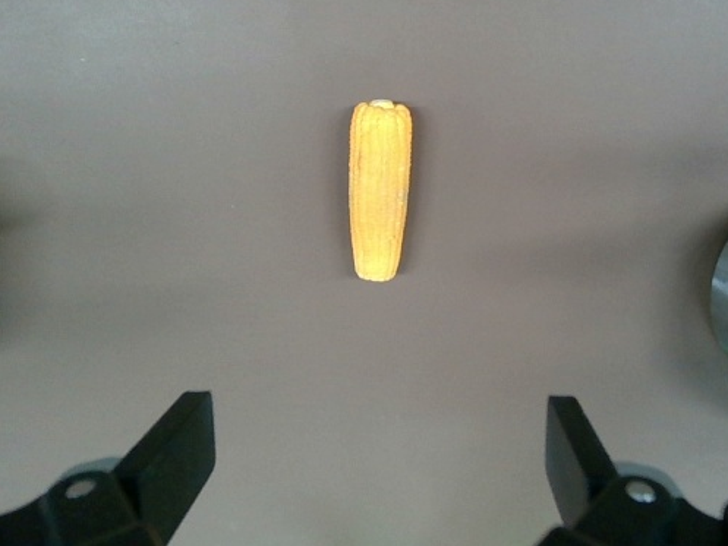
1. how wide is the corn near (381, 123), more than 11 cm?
No.
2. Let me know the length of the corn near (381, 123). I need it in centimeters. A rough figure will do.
Around 15 cm, longest side.
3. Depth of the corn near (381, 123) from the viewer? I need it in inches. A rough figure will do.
Its depth is about 18 in.
